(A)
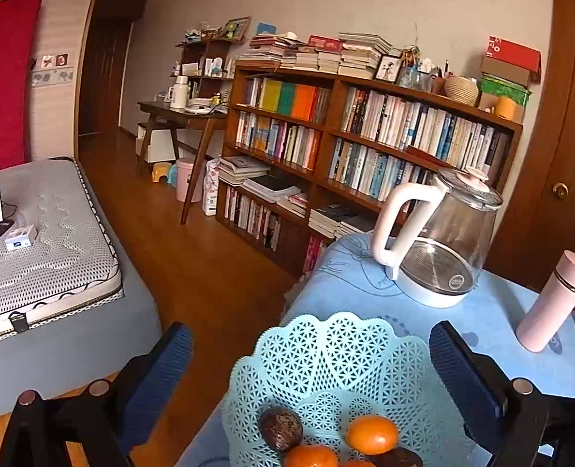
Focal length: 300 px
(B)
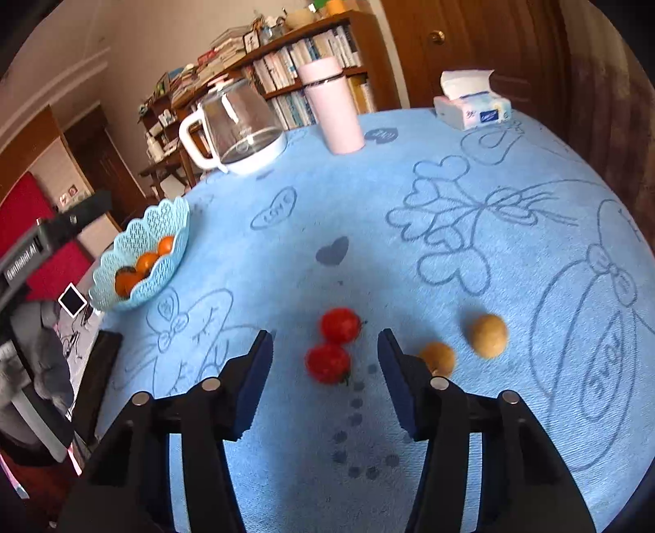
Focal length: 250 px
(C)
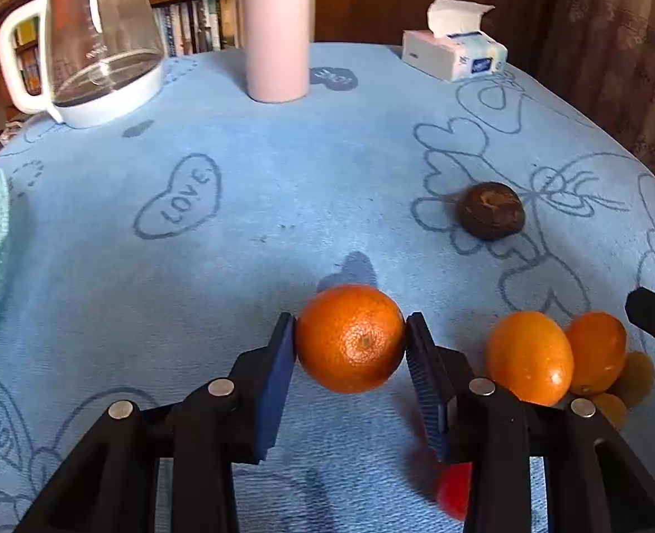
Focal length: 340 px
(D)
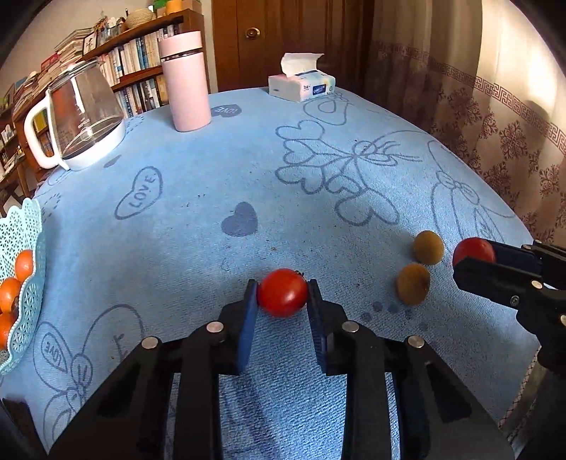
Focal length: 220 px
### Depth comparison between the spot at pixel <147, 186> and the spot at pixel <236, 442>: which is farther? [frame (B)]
In terms of distance to the camera, between the spot at pixel <147, 186> and the spot at pixel <236, 442> the larger belongs to the spot at pixel <147, 186>.

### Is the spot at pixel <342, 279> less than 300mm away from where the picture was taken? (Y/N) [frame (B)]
Y

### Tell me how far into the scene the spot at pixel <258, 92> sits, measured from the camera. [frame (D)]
The scene depth at the spot at pixel <258, 92> is 412mm.

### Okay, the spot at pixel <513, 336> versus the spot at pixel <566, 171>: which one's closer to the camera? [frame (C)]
Weighing the spot at pixel <513, 336> against the spot at pixel <566, 171> for camera distance, the nearer is the spot at pixel <513, 336>.

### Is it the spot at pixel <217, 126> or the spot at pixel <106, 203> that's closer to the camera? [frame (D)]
In the comparison between the spot at pixel <217, 126> and the spot at pixel <106, 203>, the closer to the camera is the spot at pixel <106, 203>.

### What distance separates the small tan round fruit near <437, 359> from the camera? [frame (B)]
The distance from the camera to the small tan round fruit near <437, 359> is 126mm.

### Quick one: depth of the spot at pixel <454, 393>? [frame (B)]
Along the camera's viewing axis, the spot at pixel <454, 393> is 68mm out.

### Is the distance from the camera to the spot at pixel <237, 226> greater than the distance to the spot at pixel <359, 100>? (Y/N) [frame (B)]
N

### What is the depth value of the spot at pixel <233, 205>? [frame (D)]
The estimated depth of the spot at pixel <233, 205> from the camera is 185mm.

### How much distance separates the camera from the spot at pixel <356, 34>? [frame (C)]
The range from the camera to the spot at pixel <356, 34> is 965mm.

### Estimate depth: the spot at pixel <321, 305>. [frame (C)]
Looking through the camera, the spot at pixel <321, 305> is about 113mm away.

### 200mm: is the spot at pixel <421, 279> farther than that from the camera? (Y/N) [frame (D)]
N

